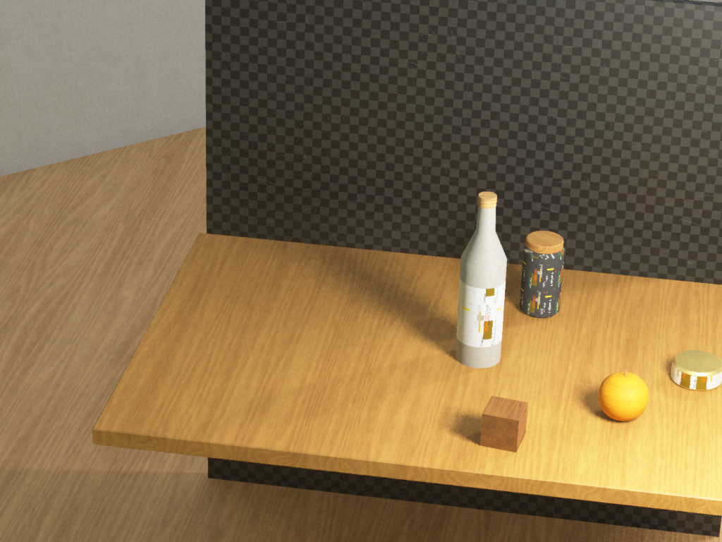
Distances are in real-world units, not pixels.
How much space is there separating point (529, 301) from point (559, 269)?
7.9 centimetres

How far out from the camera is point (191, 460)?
439.2 cm

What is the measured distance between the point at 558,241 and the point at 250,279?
1.849ft

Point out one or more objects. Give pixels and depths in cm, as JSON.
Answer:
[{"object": "jar", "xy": [541, 274], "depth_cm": 365.5}, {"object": "cube", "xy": [503, 423], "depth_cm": 328.6}]

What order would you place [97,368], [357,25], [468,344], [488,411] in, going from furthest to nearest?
[97,368] → [357,25] → [468,344] → [488,411]

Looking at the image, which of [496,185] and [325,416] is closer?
[325,416]

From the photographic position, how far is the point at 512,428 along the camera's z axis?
328.5cm

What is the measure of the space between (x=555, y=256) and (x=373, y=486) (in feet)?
2.760

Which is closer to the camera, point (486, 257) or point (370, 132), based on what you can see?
point (486, 257)

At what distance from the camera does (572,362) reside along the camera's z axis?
3.563 m

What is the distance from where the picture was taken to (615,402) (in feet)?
11.011

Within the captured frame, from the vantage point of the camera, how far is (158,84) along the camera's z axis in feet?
19.041

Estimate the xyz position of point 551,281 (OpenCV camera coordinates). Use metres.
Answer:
(0.329, 0.018, 3.663)

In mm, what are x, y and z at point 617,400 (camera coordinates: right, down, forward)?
(407, 205, 3355)

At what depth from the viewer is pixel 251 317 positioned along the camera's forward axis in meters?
3.672

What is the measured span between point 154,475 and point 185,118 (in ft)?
5.837

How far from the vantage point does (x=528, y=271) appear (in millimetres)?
3666

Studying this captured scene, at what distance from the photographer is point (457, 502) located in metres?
4.260
